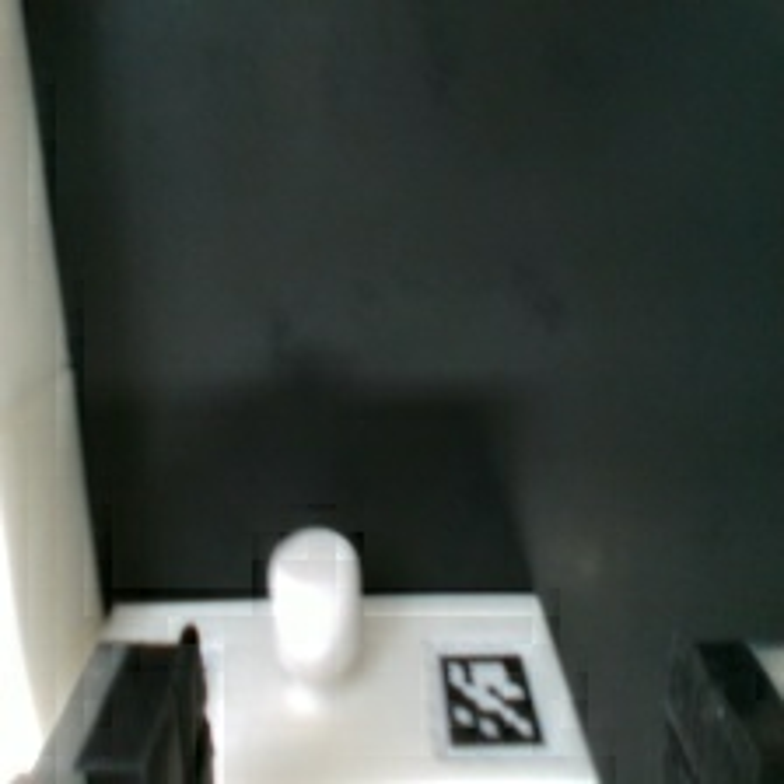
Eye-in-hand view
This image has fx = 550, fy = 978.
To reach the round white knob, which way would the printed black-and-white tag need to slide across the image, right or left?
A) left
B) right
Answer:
A
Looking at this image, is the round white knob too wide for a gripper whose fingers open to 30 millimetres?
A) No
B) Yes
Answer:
A
